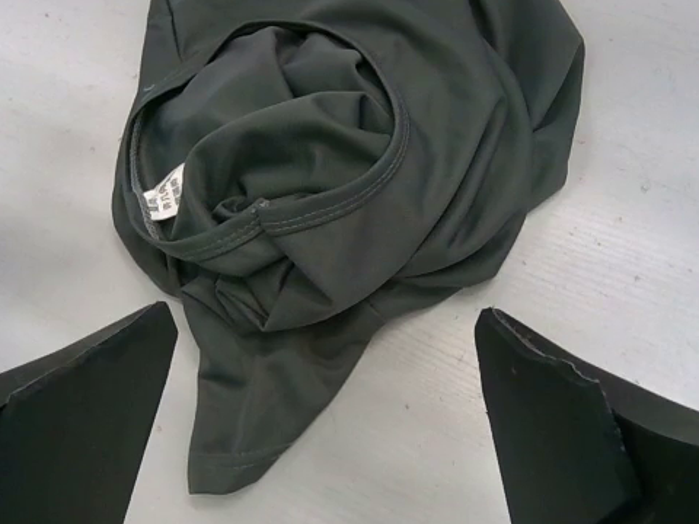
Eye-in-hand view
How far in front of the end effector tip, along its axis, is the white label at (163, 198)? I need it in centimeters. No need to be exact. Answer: 12 centimeters
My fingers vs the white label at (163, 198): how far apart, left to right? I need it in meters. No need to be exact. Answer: left 0.09 meters
